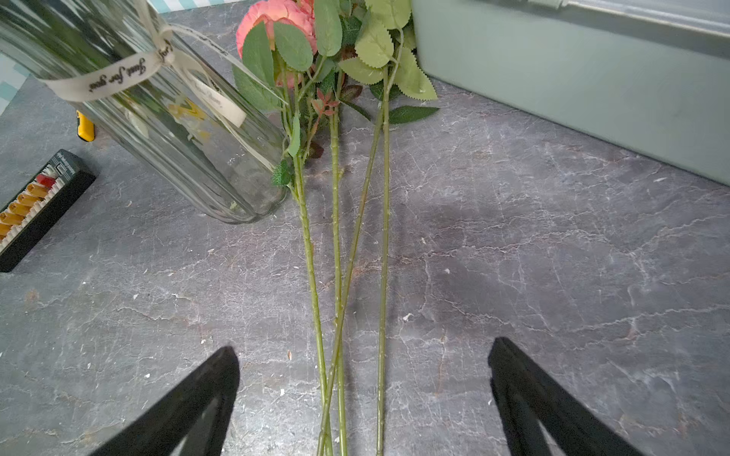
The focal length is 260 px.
The sideways correction needed to align the end effector with the vase is 138 mm left.
Measured sideways from the fingers, the position of the ribbon is 136 mm left.
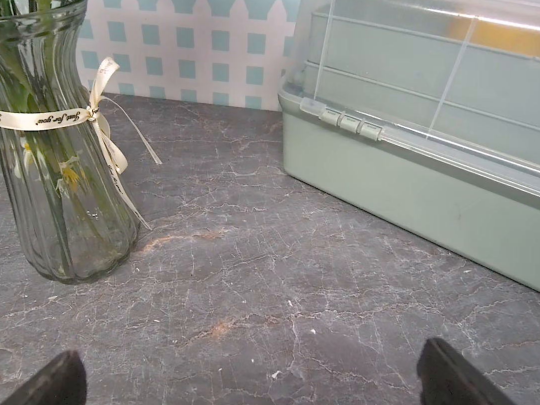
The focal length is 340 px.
The sideways correction needed to align the end effector with the plastic box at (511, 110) is 206 mm right.
Measured sideways from the fingers, the position of the ribbon is 154 mm left.
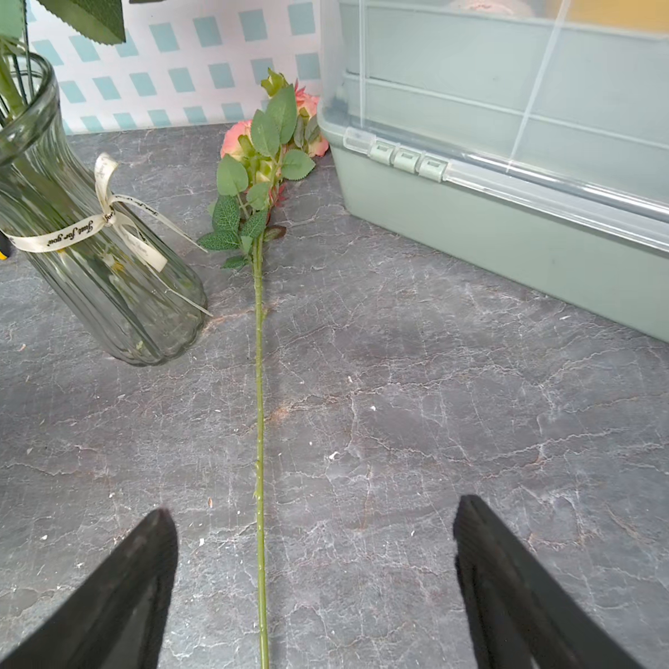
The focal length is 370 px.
The sideways correction needed to align the end effector with the ribbon is 147 mm left.
Measured sideways from the fingers, the position of the long green stem at (258, 242) is 54 mm left.
